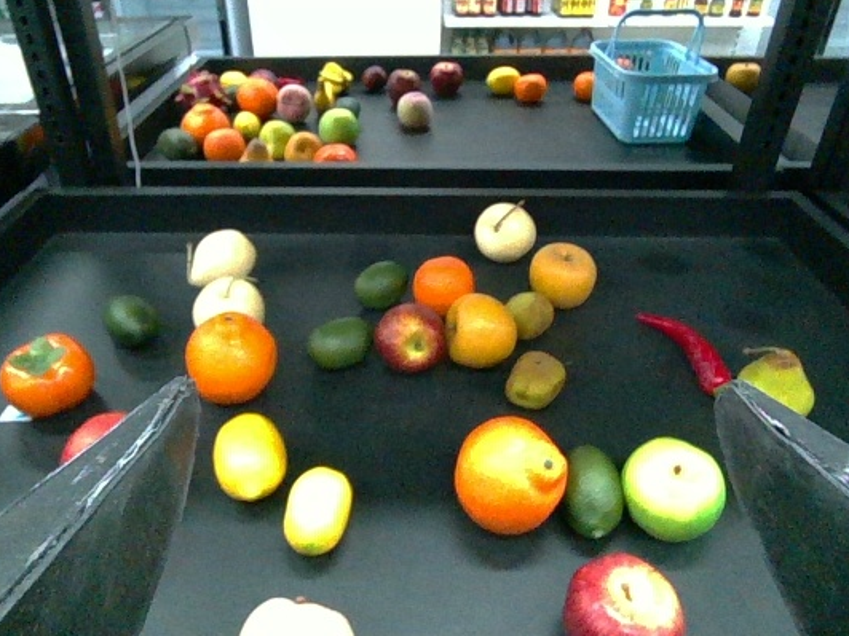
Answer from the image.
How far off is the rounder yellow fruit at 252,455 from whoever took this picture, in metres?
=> 0.568 m or so.
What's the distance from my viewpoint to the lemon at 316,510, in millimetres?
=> About 526 mm.
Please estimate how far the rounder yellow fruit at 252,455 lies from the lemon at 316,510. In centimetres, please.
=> Roughly 8.3 cm.
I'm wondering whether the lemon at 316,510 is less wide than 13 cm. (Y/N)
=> Y
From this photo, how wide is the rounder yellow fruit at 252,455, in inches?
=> It measures about 2.7 in.
